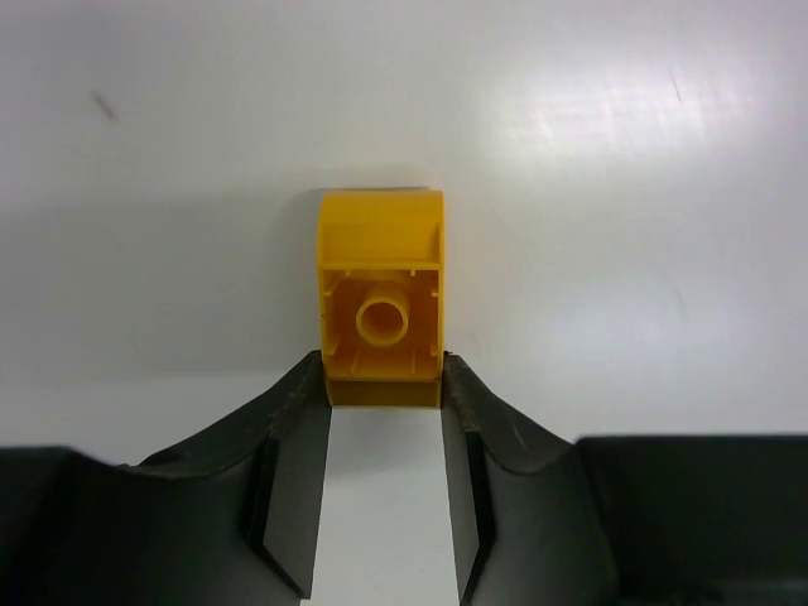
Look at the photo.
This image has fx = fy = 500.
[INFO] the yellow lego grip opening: 0.031m
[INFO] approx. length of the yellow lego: 0.058m
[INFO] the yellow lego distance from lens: 0.123m
